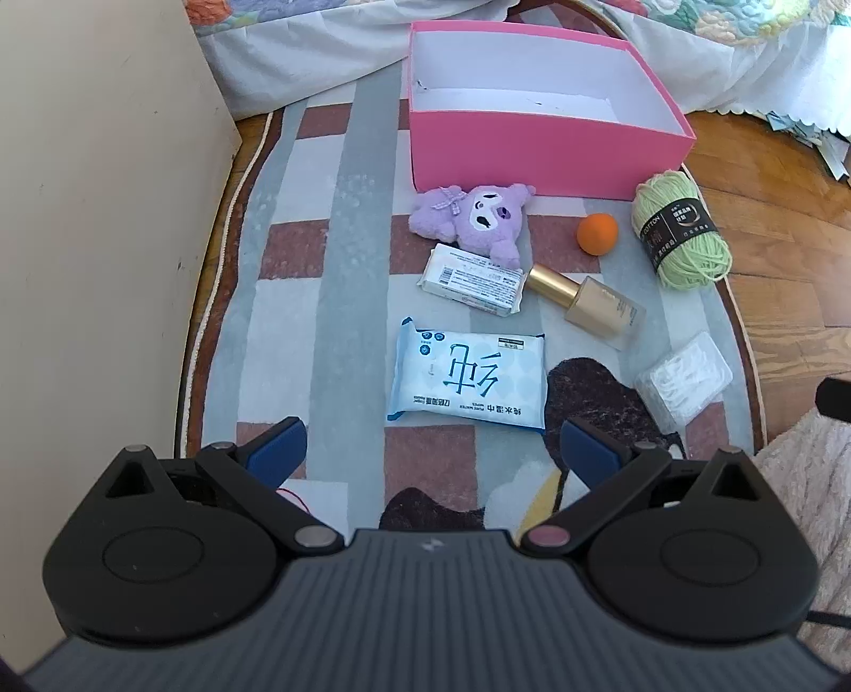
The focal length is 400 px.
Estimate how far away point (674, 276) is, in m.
0.325
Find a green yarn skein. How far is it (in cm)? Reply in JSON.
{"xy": [701, 260], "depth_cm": 29.7}
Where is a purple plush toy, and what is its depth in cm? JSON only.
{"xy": [485, 220], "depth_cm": 34.1}
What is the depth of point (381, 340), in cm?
33.9
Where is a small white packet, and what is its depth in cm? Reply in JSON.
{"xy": [471, 376], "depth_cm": 30.6}
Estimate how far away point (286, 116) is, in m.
0.460
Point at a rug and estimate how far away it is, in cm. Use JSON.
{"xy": [323, 263], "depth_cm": 36.9}
